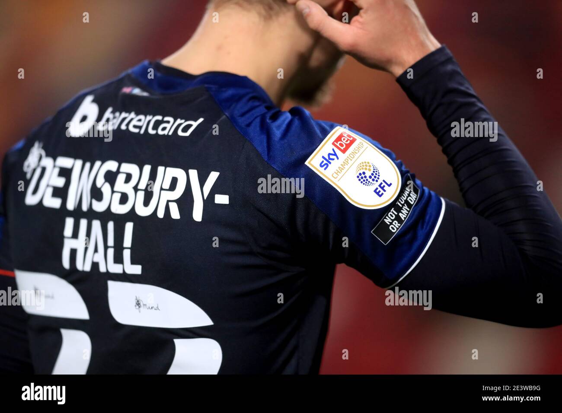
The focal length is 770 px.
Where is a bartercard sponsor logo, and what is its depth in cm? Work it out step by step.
Location: (125, 122)
Endpoints: (67, 122), (197, 126)
Apparent size = sqrt((197 - 67)**2 + (126 - 122)**2) = 130 px
Actual size ~ 12.5 cm
Distance from the camera = focal length * actual size / apparent size = 770 * 12.5 / 130 = 74.0 cm
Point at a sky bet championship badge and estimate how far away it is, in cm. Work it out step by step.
Location: (356, 169)
Endpoints: (320, 143), (395, 197)
Apparent size = sqrt((395 - 320)**2 + (197 - 143)**2) = 92 px
Actual size ~ 8.0 cm
Distance from the camera = focal length * actual size / apparent size = 770 * 8.0 / 92 = 67.0 cm
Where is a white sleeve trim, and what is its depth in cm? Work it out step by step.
Location: (426, 245)
Endpoints: (391, 287), (444, 200)
Apparent size = sqrt((444 - 391)**2 + (287 - 200)**2) = 102 px
Actual size ~ 9.1 cm
Distance from the camera = focal length * actual size / apparent size = 770 * 9.1 / 102 = 68.7 cm
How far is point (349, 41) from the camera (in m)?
0.728
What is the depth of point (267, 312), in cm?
70.9
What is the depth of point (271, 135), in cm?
67.5
